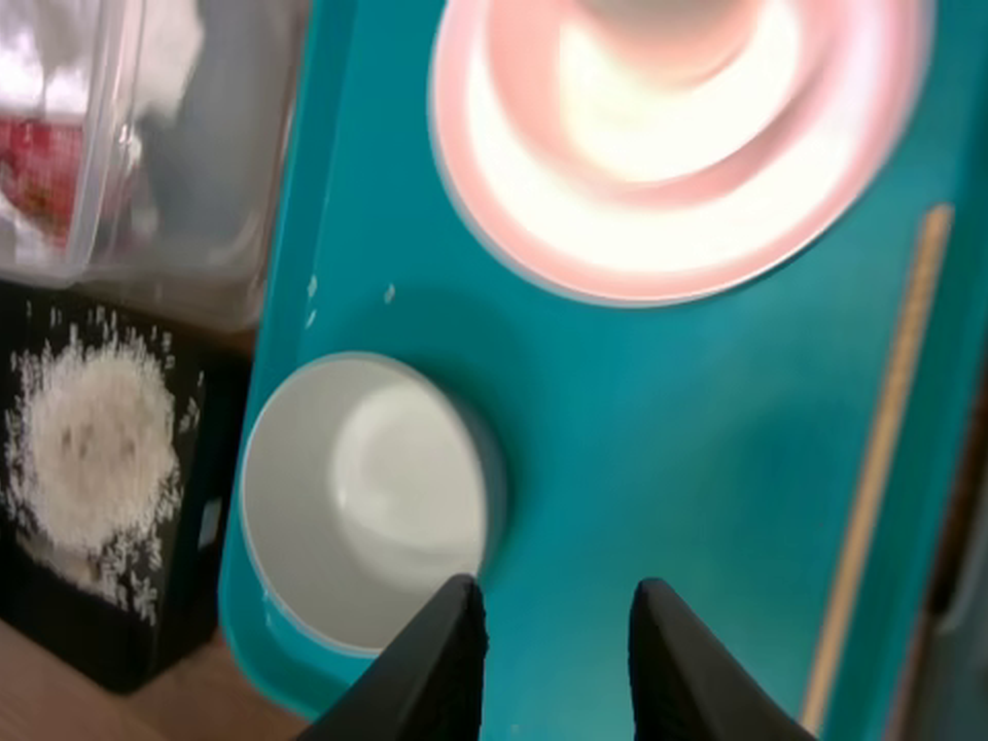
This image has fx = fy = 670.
How far in the gripper's pointing direction does the red wrapper at (x=27, y=151) lie beyond the fingertips?
281 mm
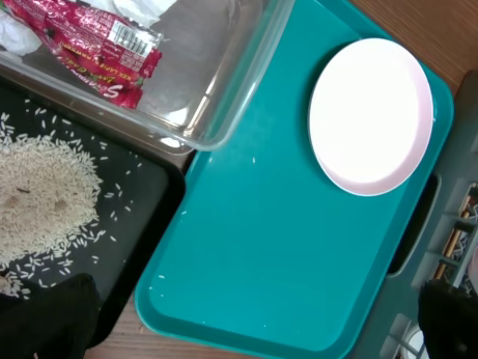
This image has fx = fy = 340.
How far in the gripper's pointing direction does the glossy printed snack wrapper at (x=101, y=47) lie beyond the fingertips?
215 mm
